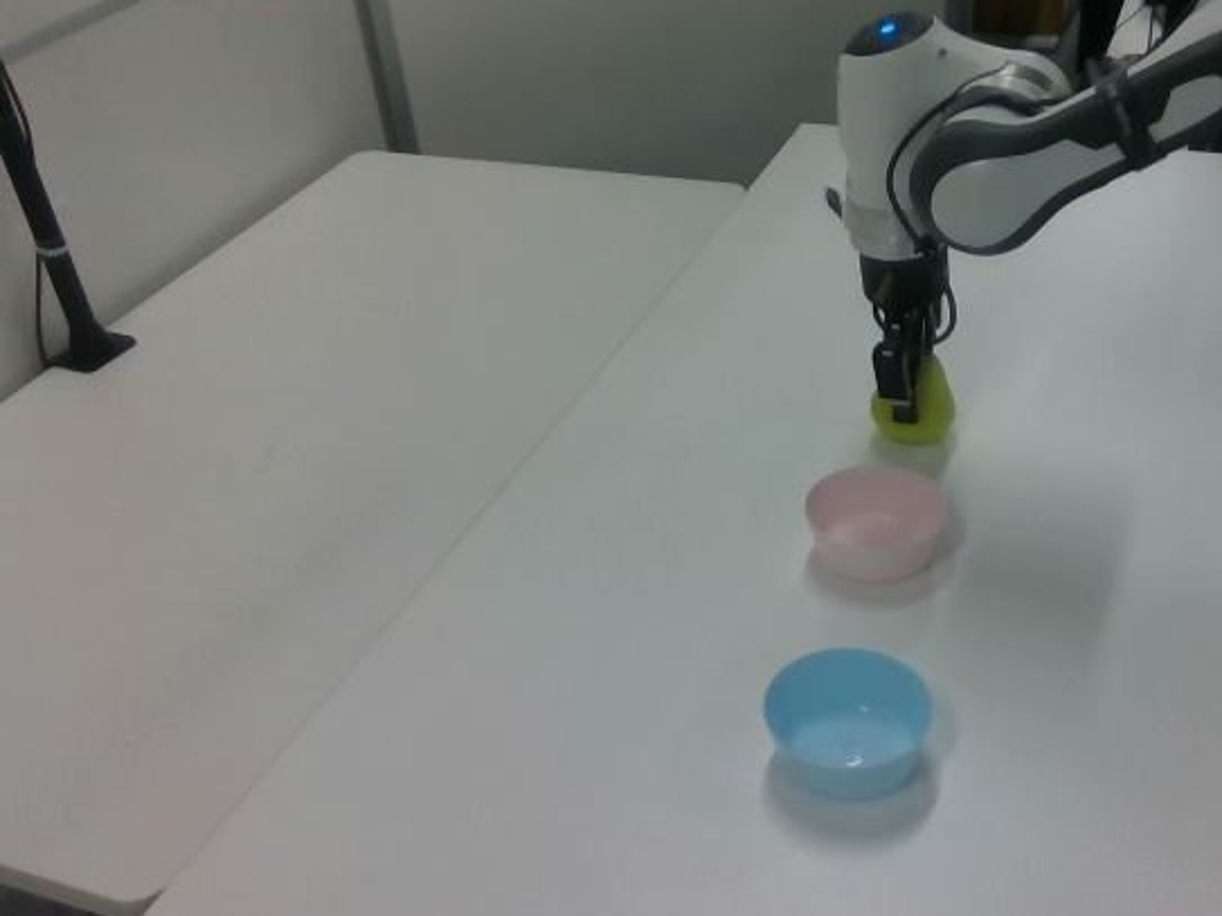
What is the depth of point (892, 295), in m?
1.143
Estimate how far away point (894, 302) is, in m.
1.147
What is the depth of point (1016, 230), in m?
0.967
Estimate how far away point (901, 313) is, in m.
1.153
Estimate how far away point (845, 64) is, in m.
1.028
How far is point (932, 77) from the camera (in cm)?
101.7
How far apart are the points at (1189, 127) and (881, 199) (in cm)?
25.4
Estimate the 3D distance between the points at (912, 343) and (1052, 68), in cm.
25.6
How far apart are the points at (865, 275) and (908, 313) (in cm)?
4.8
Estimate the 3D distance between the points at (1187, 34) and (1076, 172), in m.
0.108
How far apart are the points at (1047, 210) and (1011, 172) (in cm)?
4.1
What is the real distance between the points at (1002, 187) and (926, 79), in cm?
12.7
